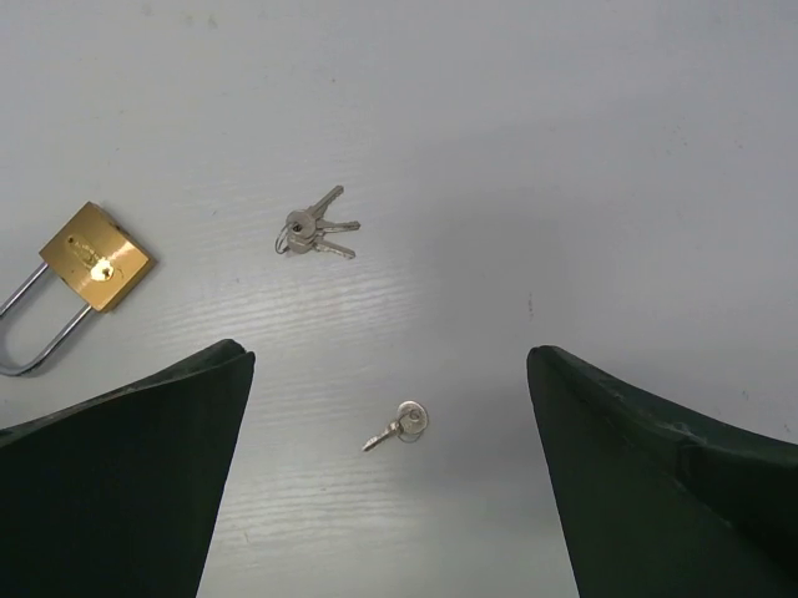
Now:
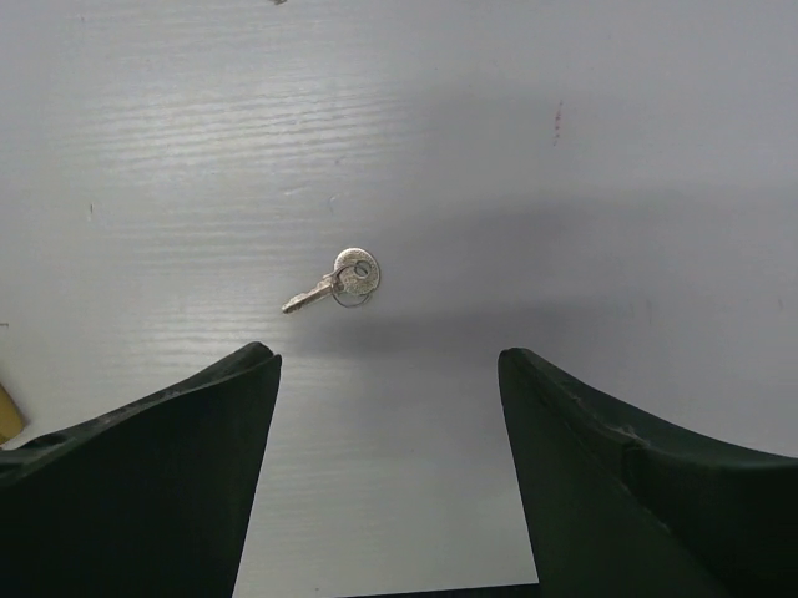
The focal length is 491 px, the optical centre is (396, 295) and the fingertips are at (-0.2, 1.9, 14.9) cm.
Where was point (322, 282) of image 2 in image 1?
[388, 427]
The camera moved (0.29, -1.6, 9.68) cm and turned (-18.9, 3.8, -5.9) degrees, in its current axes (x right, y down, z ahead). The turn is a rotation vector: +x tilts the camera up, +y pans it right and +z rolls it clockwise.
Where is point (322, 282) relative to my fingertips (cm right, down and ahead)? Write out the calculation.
Match in image 1: (388, 427)
Lens distortion: small
Without the rotation = (388, 427) rotated by (18.9, -3.8, 5.9) degrees = (351, 259)
Shift in x = 351 − 322 = 29 px
Pixels from centre = 351 − 396 = -45 px
Depth = (focal length × move right − pixels from centre × move ahead) / shift = (491 × 0.29 − (-45) × 9.68) / 29 = (142.39 − (-435.6)) / 29 = 577.99 / 29 = 19.9 cm
Right of the camera = (x − centre x) × depth / focal length = (322 − 396) × 19.9 / 491 = -3.0 cm
Down from the camera = (y − centre y) × depth / focal length = (282 − 295) × 19.9 / 491 = -0.5 cm
From the fingertips = (right, down, depth) − fingertips = (-3.0, -0.5, 19.9) − (-0.2, 1.9, 14.9) = (-2.8, -2.4, 5.0) cm
Would closing now pinch that exact spot? no
